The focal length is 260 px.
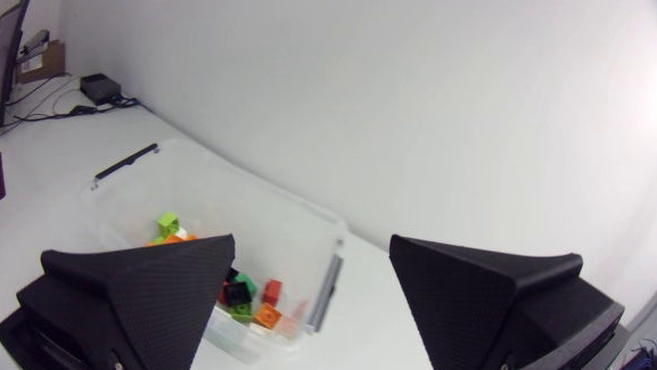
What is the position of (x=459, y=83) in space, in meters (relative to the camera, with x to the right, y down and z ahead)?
(0.228, -0.172, 0.382)

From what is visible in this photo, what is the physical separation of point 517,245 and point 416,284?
0.54 m

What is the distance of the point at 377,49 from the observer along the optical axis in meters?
0.41

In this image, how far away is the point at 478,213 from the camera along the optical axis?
46.1cm

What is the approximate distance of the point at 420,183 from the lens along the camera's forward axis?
486 mm

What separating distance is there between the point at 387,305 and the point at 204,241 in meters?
0.44

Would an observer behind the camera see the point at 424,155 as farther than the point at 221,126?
No

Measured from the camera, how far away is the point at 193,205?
14.13 inches

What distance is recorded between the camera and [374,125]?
0.48 metres

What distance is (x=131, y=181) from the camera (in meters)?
0.26

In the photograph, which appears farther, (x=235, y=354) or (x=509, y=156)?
(x=509, y=156)

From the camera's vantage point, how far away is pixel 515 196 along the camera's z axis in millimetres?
416

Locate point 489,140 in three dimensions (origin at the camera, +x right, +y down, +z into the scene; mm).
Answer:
(292, -77, 401)

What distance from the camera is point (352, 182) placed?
1.783 feet

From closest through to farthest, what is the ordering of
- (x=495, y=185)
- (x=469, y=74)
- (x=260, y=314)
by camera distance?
(x=260, y=314)
(x=469, y=74)
(x=495, y=185)

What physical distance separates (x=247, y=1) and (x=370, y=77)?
326 millimetres

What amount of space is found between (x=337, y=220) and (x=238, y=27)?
0.48 m

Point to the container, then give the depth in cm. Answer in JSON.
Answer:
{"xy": [293, 227], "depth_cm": 32.9}
